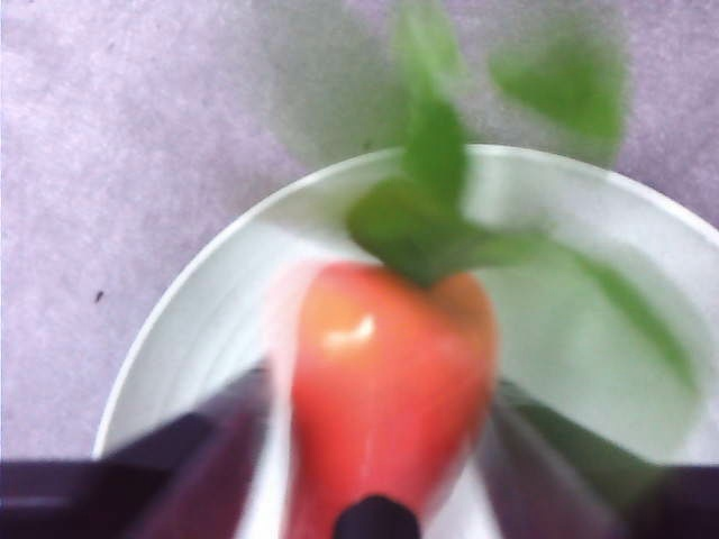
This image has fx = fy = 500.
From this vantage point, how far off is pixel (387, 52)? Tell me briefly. Estimated at 20.0 cm.
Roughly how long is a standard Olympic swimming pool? An Olympic swimming pool is 50 metres long.
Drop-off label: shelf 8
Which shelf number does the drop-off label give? Shelf 8
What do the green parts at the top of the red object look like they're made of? They look like leaves, either real or made of something like plastic or fabric.
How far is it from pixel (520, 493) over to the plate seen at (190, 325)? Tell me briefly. About 13.4 cm, straight-line.
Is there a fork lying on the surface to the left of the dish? No, there is no fork there.
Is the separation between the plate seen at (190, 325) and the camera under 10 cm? No.
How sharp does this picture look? Quite blurry, with motion blur
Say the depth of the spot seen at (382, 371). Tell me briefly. Estimated at 10.5 cm.
